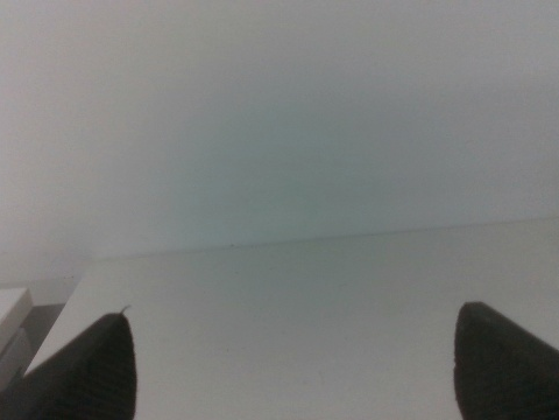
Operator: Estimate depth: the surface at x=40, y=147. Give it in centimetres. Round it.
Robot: The depth is 60 cm.
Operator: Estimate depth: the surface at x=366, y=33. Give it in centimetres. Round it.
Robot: The depth is 57 cm.
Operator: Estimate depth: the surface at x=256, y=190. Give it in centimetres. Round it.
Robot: The depth is 64 cm.
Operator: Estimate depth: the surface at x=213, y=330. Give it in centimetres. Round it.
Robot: The depth is 50 cm.
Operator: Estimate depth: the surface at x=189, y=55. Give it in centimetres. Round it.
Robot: The depth is 57 cm.
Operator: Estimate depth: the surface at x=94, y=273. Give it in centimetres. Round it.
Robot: The depth is 63 cm.
